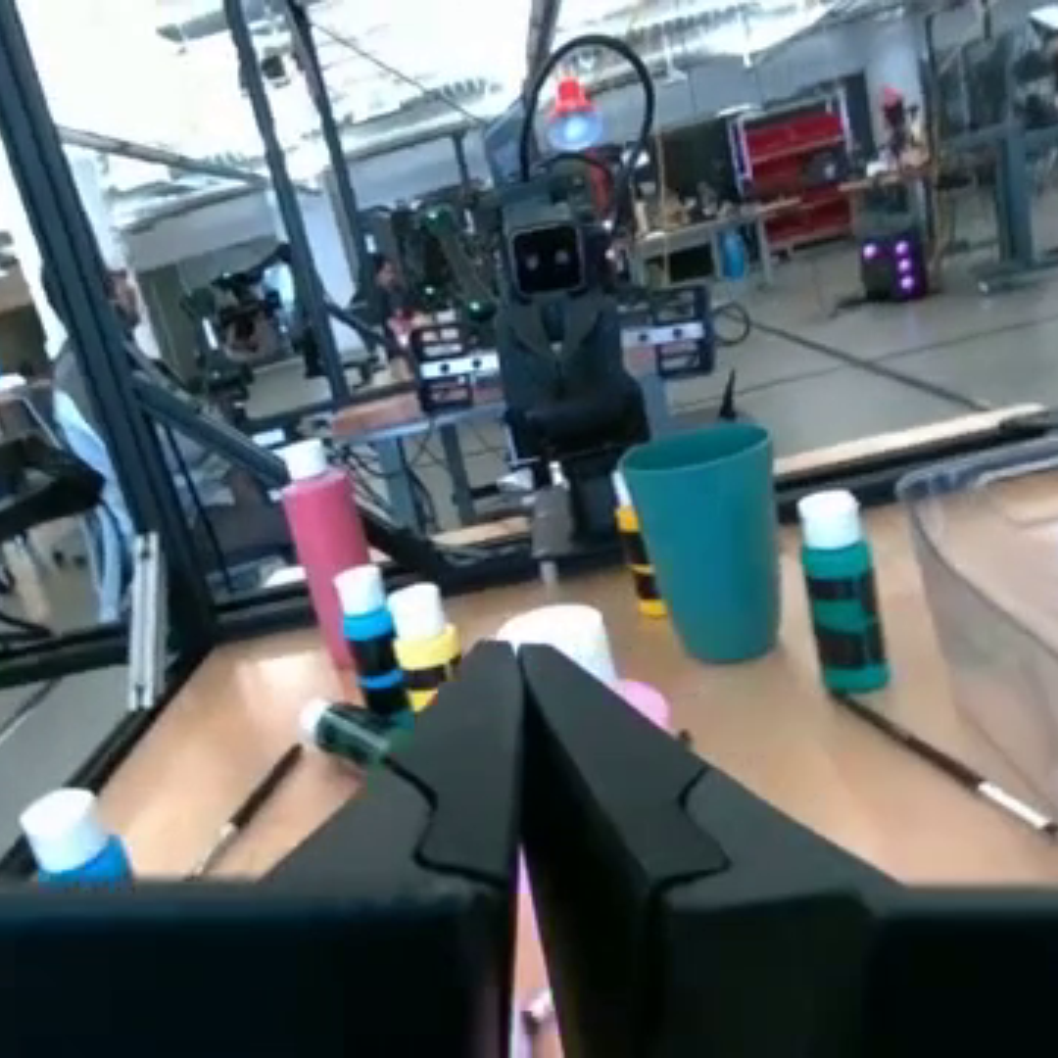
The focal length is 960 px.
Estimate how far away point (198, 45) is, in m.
4.635
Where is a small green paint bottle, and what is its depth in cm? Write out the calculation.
Pixel: (839, 562)
Opposite edges: (827, 490), (856, 691)
Apparent span = √((856 - 827)² + (691 - 490)²) = 203 px
Real span ≈ 10.3 cm
Distance from the camera = focal length · real span / apparent span = 960 · 10.3 / 203 = 48.7 cm
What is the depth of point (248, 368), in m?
2.277
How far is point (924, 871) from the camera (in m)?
0.355
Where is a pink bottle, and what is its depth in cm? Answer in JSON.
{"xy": [315, 498], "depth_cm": 65.8}
